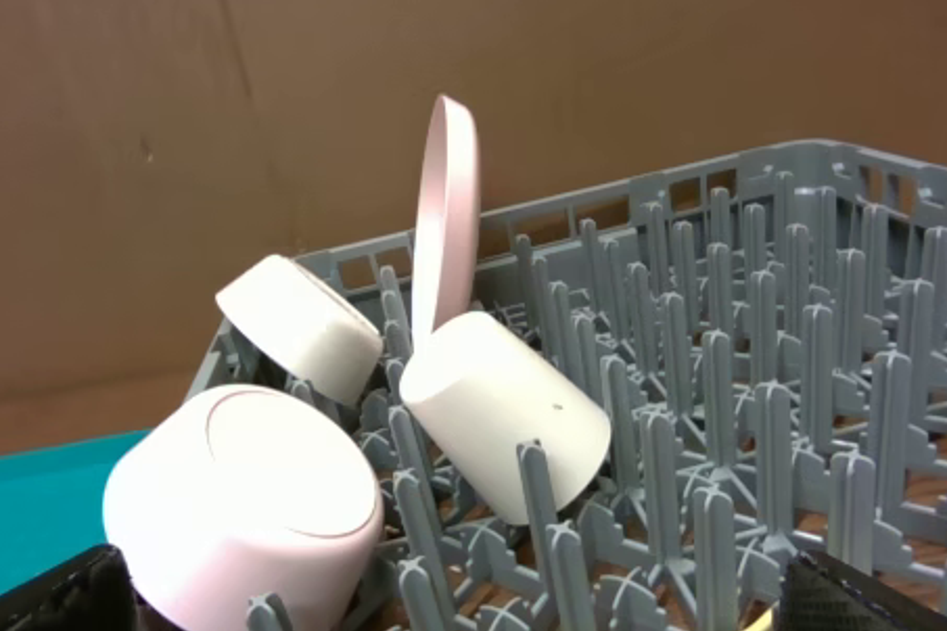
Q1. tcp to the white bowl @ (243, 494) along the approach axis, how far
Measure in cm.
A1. 13.1

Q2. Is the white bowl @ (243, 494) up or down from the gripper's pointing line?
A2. down

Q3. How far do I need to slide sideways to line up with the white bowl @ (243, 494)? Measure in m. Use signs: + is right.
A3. -0.079

